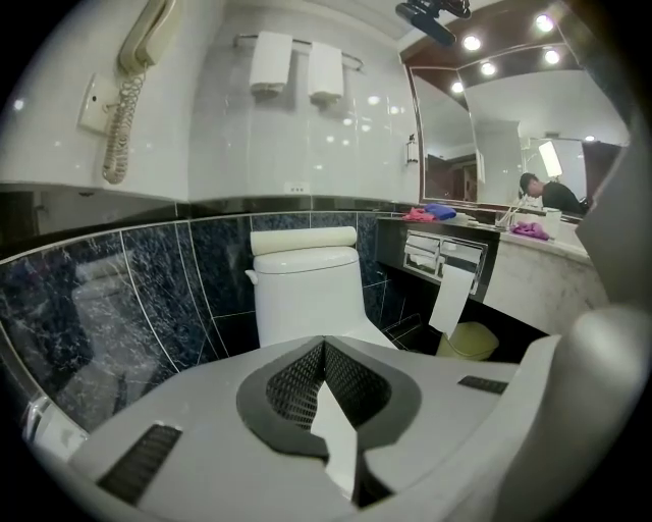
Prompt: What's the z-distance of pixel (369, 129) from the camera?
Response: The camera is 59 centimeters from pixel (369, 129).

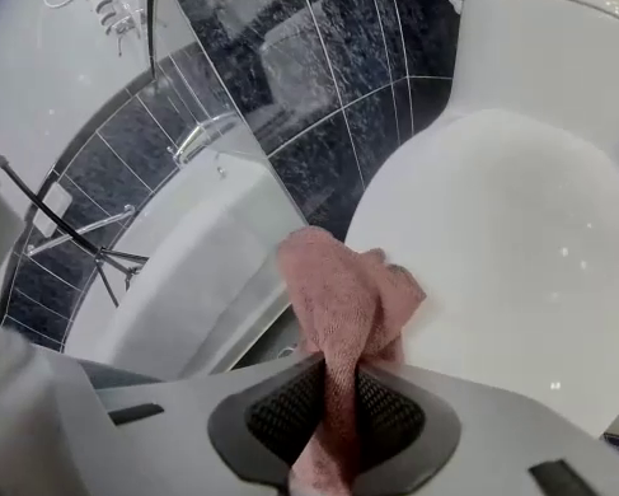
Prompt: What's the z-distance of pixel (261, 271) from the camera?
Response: The camera is 52 centimeters from pixel (261, 271).

